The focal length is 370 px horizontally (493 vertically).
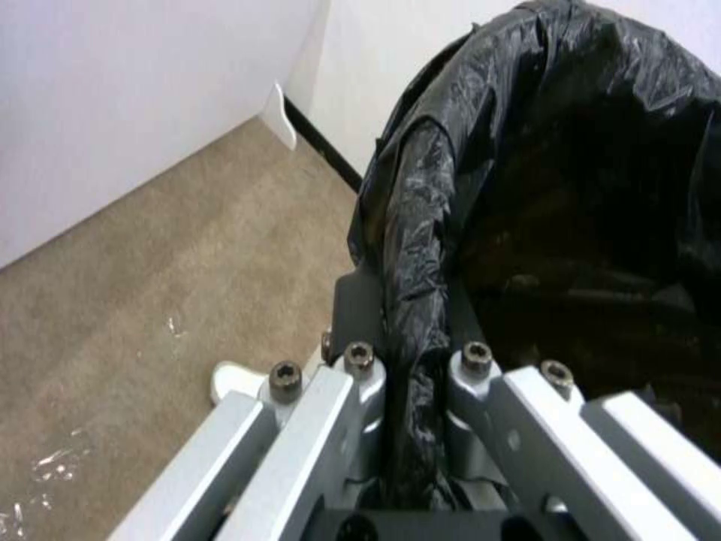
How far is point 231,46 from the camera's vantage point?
0.772 m

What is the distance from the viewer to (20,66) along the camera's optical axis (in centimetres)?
39.1

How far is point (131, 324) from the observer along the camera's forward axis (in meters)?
0.623

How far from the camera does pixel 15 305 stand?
533 millimetres

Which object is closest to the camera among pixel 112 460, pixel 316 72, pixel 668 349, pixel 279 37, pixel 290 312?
pixel 668 349

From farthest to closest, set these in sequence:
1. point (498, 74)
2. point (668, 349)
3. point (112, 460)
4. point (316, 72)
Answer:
point (316, 72), point (112, 460), point (668, 349), point (498, 74)

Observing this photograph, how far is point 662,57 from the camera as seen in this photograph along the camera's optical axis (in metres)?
0.149

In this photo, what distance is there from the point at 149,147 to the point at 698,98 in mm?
790

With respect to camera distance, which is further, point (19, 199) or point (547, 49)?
point (19, 199)

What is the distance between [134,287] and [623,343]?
0.717m

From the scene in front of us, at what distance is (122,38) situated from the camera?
49.1 cm

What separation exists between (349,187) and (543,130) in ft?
3.805

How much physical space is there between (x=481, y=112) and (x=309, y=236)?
0.935m

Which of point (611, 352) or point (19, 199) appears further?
point (19, 199)

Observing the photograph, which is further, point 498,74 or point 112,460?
point 112,460

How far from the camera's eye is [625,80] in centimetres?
14.9

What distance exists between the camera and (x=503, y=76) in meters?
0.126

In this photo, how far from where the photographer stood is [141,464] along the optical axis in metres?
0.534

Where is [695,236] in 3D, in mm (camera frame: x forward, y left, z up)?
(180, -167, 12)

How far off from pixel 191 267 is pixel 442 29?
2.797 feet

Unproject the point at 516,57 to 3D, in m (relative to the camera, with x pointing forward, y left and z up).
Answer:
(0.131, -0.056, 0.057)

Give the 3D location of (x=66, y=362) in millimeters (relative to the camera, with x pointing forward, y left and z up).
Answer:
(538, 438, -106)

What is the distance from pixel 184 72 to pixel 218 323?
36.0 centimetres
